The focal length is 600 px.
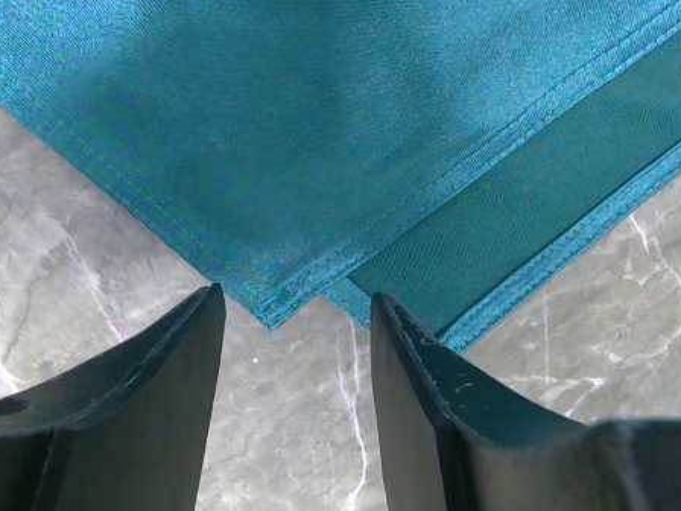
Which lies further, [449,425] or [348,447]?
[348,447]

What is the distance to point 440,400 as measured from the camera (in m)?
0.082

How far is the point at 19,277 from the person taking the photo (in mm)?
161

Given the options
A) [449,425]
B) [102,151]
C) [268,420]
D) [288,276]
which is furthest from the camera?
[268,420]

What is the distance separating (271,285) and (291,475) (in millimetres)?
92

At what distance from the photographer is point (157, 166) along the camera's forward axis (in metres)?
0.148

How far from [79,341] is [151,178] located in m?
0.061

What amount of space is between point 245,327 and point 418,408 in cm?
11.1

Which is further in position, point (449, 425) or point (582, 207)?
point (582, 207)

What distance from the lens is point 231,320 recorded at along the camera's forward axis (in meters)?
0.181

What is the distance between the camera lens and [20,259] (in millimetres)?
158

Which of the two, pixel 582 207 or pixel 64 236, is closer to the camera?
pixel 64 236

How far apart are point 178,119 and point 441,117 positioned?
2.64 inches

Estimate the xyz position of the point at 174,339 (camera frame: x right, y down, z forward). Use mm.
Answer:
(-30, 15, 106)

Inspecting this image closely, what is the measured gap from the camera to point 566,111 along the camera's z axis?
0.523 ft

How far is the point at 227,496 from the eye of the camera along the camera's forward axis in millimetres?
225

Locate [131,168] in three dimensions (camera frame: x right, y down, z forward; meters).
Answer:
(-0.052, -0.022, 0.146)

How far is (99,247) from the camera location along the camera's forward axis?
160mm

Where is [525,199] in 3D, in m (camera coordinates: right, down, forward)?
(0.053, -0.016, 0.172)

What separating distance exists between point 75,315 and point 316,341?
7.3cm

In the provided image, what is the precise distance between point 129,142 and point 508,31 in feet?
0.319

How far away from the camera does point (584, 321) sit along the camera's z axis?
20.4 cm

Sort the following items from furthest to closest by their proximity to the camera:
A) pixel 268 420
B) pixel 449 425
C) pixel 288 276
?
pixel 268 420, pixel 288 276, pixel 449 425
